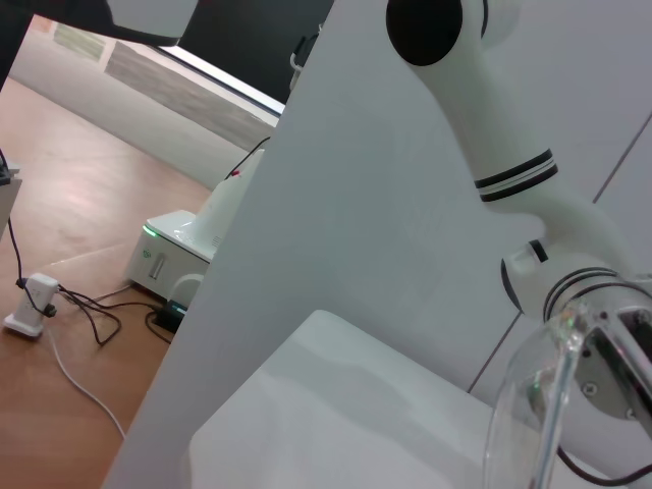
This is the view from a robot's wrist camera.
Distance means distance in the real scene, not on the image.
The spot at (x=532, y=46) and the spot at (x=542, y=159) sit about 315 mm from each other.
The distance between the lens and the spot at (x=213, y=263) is 863 mm.
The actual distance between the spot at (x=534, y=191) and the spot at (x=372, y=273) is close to 379 mm.
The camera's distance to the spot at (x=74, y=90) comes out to 4477 mm.
